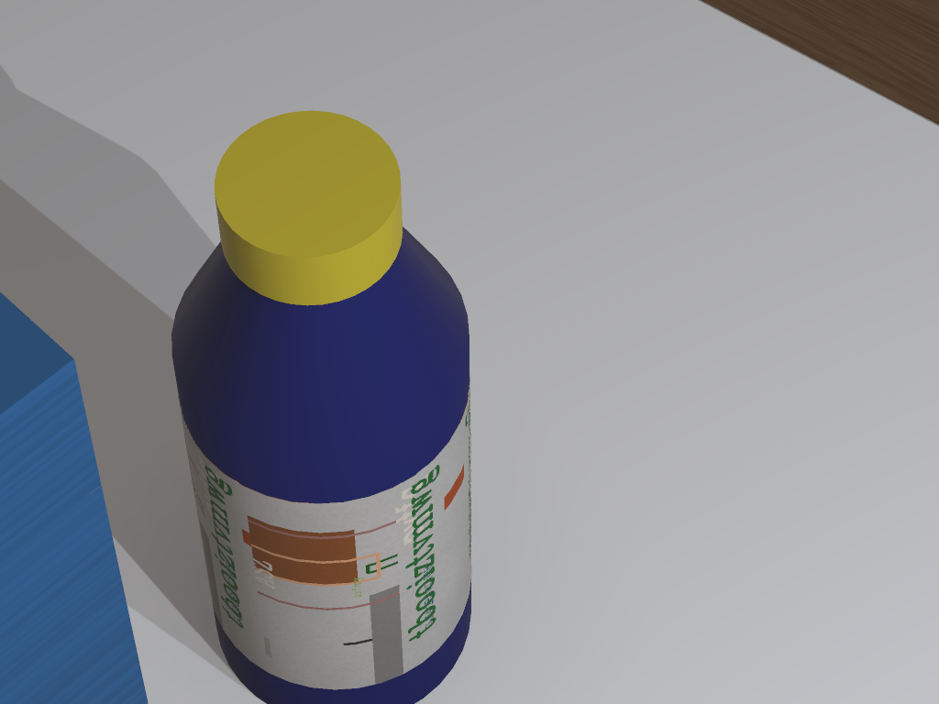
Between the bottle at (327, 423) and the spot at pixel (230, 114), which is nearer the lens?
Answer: the bottle at (327, 423)
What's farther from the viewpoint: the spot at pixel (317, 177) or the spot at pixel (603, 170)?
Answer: the spot at pixel (603, 170)
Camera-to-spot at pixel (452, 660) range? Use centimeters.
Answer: 54.9 centimeters
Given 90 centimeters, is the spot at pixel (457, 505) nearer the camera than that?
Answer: yes
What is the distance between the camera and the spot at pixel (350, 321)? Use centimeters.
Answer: 45.2 centimeters
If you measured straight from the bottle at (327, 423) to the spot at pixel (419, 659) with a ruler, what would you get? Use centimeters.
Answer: 8.8 centimeters
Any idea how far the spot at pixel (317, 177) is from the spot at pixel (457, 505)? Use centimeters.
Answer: 8.5 centimeters
